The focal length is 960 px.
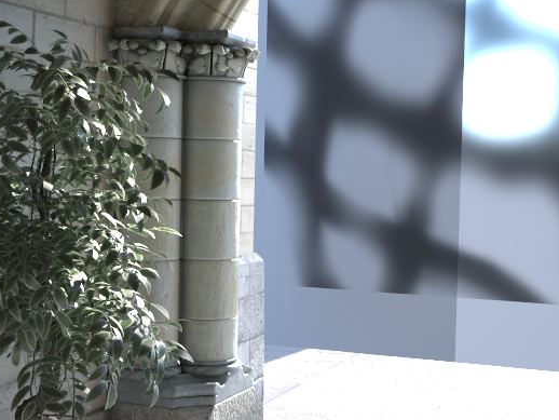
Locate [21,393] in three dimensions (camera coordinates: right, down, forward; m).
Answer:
(-0.63, 0.44, 2.33)

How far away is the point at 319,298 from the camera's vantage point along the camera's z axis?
9.86 metres

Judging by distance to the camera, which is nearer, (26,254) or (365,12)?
(26,254)

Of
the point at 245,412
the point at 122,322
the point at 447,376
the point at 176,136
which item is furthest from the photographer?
the point at 447,376

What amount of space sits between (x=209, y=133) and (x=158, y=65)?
0.32m

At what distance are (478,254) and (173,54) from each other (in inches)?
85.5

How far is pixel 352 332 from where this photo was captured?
9.74m

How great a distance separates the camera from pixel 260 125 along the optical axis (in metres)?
10.1

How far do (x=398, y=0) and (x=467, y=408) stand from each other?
7.17 ft

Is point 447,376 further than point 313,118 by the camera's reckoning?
Yes

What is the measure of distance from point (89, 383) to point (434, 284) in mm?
2187

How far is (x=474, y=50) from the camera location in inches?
195

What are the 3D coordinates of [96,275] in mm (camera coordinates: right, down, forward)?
(-492, 177, 2587)

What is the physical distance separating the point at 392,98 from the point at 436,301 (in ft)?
15.1

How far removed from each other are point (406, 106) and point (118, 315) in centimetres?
294

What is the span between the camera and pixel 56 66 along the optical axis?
2.71m

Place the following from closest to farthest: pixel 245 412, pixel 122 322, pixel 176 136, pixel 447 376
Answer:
pixel 122 322, pixel 176 136, pixel 245 412, pixel 447 376

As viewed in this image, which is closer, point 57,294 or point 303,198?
point 57,294

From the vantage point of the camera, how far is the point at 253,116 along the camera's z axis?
4799 millimetres

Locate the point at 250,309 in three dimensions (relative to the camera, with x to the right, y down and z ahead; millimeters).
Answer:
(-142, 497, 4784)

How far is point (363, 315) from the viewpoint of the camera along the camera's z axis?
9685 mm

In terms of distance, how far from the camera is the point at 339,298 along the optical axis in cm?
978

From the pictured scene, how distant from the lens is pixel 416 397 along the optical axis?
517 centimetres
